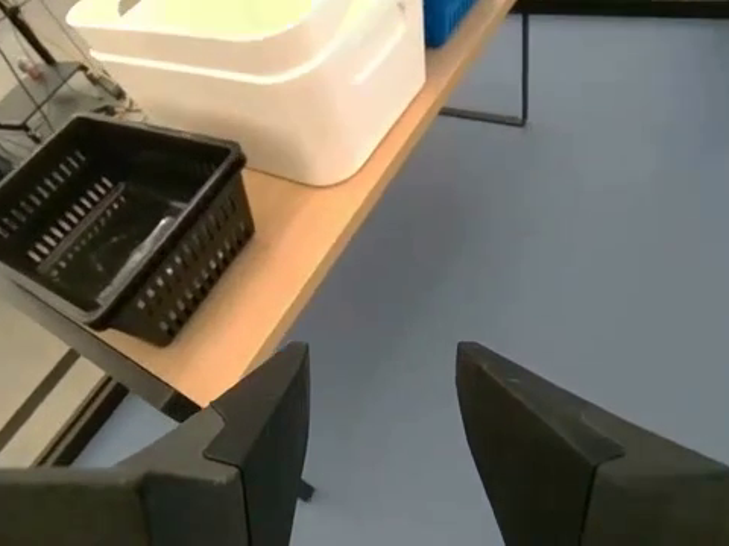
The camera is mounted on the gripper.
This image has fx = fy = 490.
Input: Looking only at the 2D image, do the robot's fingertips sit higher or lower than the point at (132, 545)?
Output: higher
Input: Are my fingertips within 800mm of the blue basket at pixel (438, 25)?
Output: yes
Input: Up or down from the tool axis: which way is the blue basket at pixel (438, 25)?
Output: up
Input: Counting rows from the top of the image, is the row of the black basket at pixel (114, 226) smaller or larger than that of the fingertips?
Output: smaller
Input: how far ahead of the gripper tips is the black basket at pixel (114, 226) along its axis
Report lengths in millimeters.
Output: 236mm
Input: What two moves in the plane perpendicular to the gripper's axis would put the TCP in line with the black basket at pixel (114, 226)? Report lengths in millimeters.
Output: 168mm left, then 28mm down
